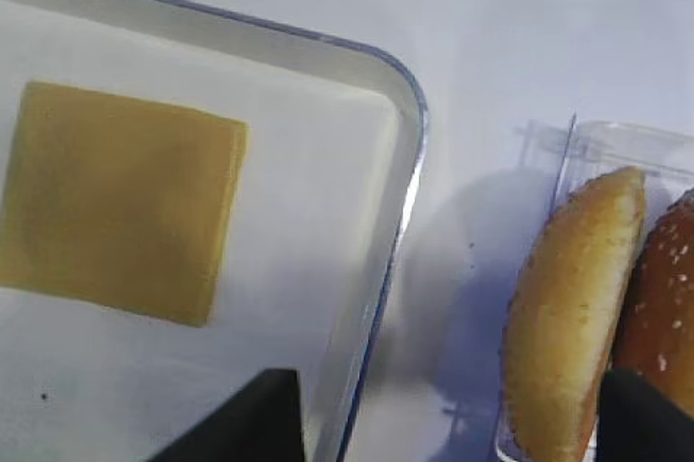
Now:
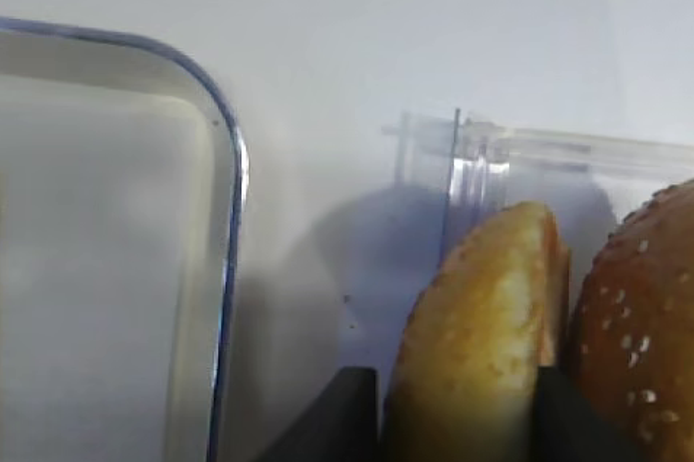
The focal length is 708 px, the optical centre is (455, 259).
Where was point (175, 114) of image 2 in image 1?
[375, 103]
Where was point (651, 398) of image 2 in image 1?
[683, 279]
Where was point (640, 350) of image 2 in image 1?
[681, 253]
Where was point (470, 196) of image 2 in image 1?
[570, 183]
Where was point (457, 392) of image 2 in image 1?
[571, 248]
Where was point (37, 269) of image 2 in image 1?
[266, 197]
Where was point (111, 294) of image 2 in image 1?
[312, 220]
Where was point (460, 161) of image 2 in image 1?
[569, 153]
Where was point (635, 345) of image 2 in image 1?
[678, 251]
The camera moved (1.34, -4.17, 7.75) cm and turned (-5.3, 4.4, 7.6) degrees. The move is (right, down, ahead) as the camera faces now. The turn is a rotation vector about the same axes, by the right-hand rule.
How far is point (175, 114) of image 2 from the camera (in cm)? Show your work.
In image 1: (375, 103)
Lens distortion: small
With the camera's turn undone = (375, 103) rotated by (5.3, -4.4, -7.6) degrees = (292, 47)
Parallax in x = 292 - 175 = 117 px
Pixels from centre = 292 - 455 = -163 px
Depth = (focal length × move right - pixels from centre × move ahead) / parallax = (708 × 1.34 - (-163) × 7.75) / 117 = (948.72 - (-1263.25)) / 117 = 2211.97 / 117 = 18.9 cm
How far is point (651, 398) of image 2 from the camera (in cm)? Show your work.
In image 1: (683, 279)
Lens distortion: small
With the camera's turn undone = (683, 279) rotated by (5.3, -4.4, -7.6) degrees = (621, 188)
Parallax in y = 188 - 398 = -210 px
Pixels from centre = 188 - 259 = -71 px
Depth = (focal length × move down - pixels from centre × move ahead) / parallax = (708 × (-4.17) - (-71) × 7.75) / (-210) = (-2952.36 - (-550.25)) / (-210) = -2402.11 / (-210) = 11.4 cm
